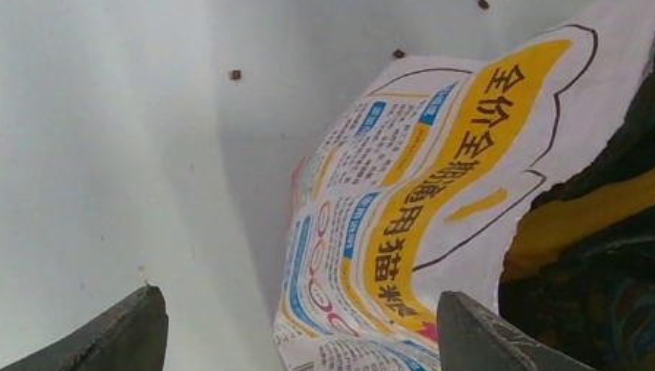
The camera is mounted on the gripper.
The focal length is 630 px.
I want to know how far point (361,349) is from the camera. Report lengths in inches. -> 12.5in
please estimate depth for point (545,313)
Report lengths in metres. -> 0.377m
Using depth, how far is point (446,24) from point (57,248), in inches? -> 14.4in
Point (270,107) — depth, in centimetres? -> 51.1cm
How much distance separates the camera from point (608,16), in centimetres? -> 26.2cm
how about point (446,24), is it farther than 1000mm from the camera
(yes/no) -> no
